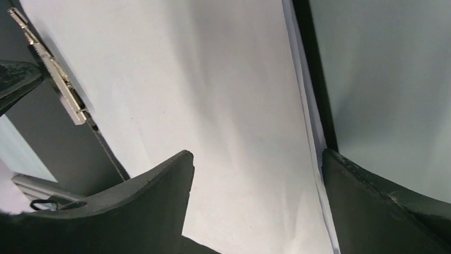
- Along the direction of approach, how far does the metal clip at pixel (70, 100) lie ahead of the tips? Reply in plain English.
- Moving straight along its axis, the tool tip reaches the level of the metal clip at pixel (70, 100) after 8 centimetres.
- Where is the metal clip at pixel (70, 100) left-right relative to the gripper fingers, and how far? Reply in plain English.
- Compared with the fingertips, the metal clip at pixel (70, 100) sits off to the side by 16 centimetres left.
